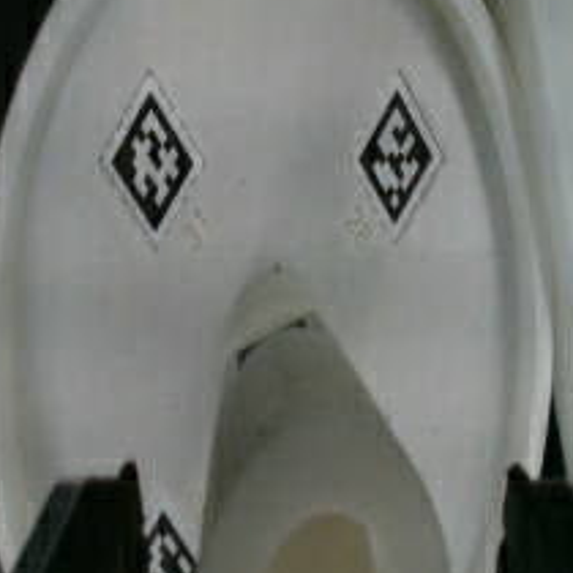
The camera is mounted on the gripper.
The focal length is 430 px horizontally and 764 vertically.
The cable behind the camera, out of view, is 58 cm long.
How far from the camera would you say the point at (271, 143) is? Tell me briefly.
Answer: Approximately 6.0 in.
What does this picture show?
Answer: A pale post-like object sticks out from a rounded white surface that has black-and-white patterned markers on it, with dark gripper parts at the lower corners.
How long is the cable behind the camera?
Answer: The cable is 58 cm long.
Ranking pixel (473, 20) and pixel (487, 407) by distance from the camera, which comes out farther? Tell me briefly.
Answer: That's pixel (487, 407).
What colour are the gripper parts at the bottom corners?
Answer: Black
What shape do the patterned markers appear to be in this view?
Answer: Diamond-shaped
